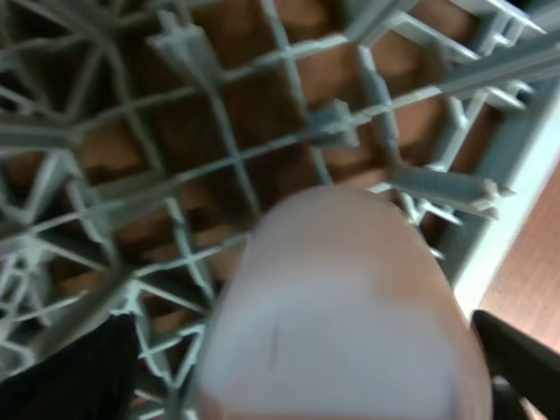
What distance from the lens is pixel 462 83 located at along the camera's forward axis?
0.166 m

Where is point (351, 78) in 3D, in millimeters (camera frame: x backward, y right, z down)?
(-192, 37, -67)

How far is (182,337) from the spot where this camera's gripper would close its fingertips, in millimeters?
121

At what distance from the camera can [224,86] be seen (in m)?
0.189

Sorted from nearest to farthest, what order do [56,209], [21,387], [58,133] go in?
[21,387] → [58,133] → [56,209]

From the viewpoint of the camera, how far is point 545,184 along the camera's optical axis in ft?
0.695

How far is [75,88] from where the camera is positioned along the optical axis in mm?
180

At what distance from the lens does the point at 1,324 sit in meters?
0.191

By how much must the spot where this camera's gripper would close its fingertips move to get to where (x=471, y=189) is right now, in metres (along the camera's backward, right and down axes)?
(-0.026, 0.060, -0.041)

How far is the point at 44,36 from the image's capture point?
6.88 inches

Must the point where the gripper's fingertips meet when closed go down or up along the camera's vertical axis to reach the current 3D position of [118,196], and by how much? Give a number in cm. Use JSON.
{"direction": "up", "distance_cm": 3.8}

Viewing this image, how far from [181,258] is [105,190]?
0.075 meters

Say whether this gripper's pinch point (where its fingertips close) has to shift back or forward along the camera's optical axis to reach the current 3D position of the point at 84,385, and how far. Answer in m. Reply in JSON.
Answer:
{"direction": "back", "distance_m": 0.021}

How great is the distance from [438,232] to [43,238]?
7.98 inches

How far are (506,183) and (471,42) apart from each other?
7.5 cm

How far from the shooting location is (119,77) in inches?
6.84

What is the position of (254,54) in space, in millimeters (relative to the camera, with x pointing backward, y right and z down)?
(-187, -12, -77)

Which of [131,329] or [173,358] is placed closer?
[131,329]

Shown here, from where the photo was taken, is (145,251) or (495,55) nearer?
(495,55)

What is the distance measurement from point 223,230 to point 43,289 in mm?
93

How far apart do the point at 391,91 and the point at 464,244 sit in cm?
8.7

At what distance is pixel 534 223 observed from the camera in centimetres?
21.5

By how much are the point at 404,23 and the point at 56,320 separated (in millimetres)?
196

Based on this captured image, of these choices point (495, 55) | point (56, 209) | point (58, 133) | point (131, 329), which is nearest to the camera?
point (131, 329)

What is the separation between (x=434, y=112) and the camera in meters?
0.199

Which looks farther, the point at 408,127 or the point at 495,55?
the point at 408,127

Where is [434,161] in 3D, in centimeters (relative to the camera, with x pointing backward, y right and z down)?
(-19.9, 8.3, -2.6)
